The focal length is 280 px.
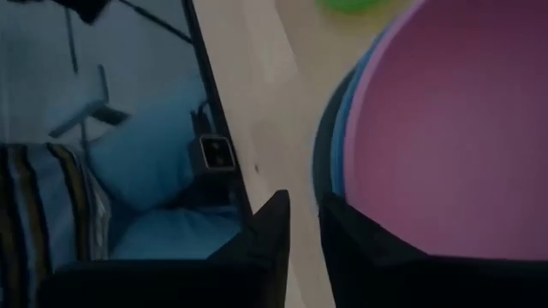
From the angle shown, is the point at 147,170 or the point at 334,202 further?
the point at 147,170

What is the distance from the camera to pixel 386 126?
0.427 feet

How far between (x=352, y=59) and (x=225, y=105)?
0.18 m

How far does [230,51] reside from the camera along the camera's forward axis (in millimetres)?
375

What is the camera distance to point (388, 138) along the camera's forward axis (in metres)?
0.13

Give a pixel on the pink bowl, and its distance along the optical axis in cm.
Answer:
(444, 128), 13.9 cm

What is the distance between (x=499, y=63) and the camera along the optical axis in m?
0.14

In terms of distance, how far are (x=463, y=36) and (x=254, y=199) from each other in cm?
26.2

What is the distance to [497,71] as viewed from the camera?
5.39 inches

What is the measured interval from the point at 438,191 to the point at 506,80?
0.07 meters

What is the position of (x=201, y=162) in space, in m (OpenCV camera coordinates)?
(-0.090, 0.010, 0.334)

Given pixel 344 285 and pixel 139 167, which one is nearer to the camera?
pixel 344 285

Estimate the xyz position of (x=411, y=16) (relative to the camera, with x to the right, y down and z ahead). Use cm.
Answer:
(5.9, -6.1, 12.1)

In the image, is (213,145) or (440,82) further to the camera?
(213,145)

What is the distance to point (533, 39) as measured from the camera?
0.13 metres

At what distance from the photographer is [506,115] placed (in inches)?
5.47

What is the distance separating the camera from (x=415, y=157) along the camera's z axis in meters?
0.14

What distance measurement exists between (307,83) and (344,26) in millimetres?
68
